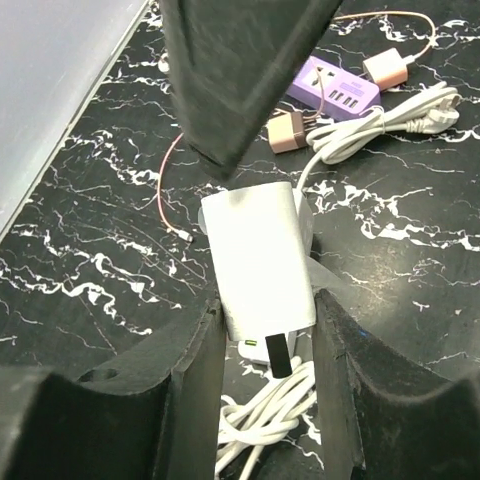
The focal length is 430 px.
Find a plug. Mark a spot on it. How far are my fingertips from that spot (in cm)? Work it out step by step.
Where the fingertips would meet: pixel (270, 295), depth ~ 14.9 cm
Plug: pixel (286, 125), depth ~ 53.0 cm
Forward = object depth - fingertip depth = 53.0 - 14.9 = 38.1 cm
Right of the fingertips ~ 1.4 cm
Down from the fingertips ~ -16.3 cm
Total distance = sqrt(forward**2 + right**2 + down**2) = sqrt(38.1**2 + 1.4**2 + (-16.3)**2) = 41.5 cm
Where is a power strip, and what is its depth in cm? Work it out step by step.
Location: (351, 94)
Opposite edges: (325, 114), (345, 71)
Apparent size = sqrt((345 - 325)**2 + (114 - 71)**2) = 47 px
Real size ~ 5.8 cm
Depth = focal length * real size / apparent size = 430 * 5.8 / 47 = 53.1 cm
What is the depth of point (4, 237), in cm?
62.0
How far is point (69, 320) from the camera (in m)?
0.532
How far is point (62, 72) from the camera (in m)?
0.673
